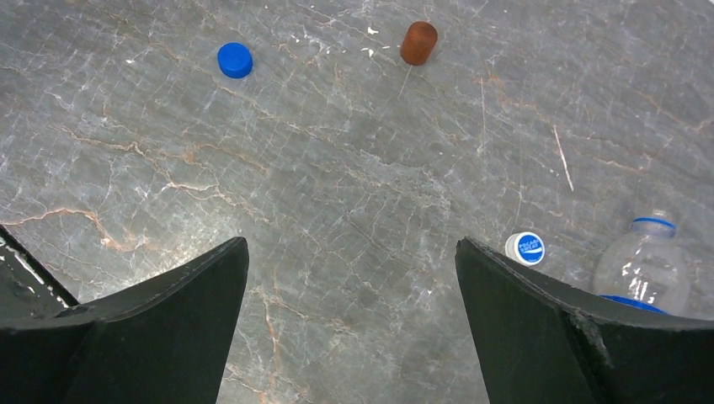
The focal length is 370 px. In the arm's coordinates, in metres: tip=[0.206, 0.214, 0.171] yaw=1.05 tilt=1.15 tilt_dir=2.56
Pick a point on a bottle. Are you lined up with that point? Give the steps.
Bottle: at (641, 273)
Where the gripper would land if lowered straight down: (326, 271)
Gap right in the picture ~ 0.248 m
Gap up in the picture ~ -0.002 m
Picture right, in the arm's axes = (cos(yaw), sin(yaw)) = (cos(1.05), sin(1.05)) = (0.498, 0.867)
Picture up, in the arm's axes = (-sin(yaw), cos(yaw)) = (-0.867, 0.498)
Move = gap right * picture right + gap up * picture up = 0.248 * (0.498, 0.867) + (-0.002) * (-0.867, 0.498) = (0.125, 0.214) m
Target = tip + move = (0.206, 0.214) + (0.125, 0.214) = (0.331, 0.428) m
Distance to move = sqrt(0.125**2 + 0.214**2) = 0.248 m
Lined up (within 0.02 m)? 0.248 >= 0.02, so no
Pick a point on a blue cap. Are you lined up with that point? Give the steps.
Blue cap: at (234, 54)
Where the gripper would land if lowered straight down: (326, 271)
Gap right in the picture ~ -0.089 m
Gap up in the picture ~ 0.190 m
Picture right, in the arm's axes = (cos(yaw), sin(yaw)) = (cos(1.05), sin(1.05)) = (0.498, 0.867)
Picture up, in the arm's axes = (-sin(yaw), cos(yaw)) = (-0.867, 0.498)
Move = gap right * picture right + gap up * picture up = -0.089 * (0.498, 0.867) + 0.190 * (-0.867, 0.498) = (-0.209, 0.017) m
Target = tip + move = (0.206, 0.214) + (-0.209, 0.017) = (-0.003, 0.231) m
Distance to move = sqrt((-0.209)**2 + 0.017**2) = 0.210 m
Lined up (within 0.02 m)? 0.210 >= 0.02, so no
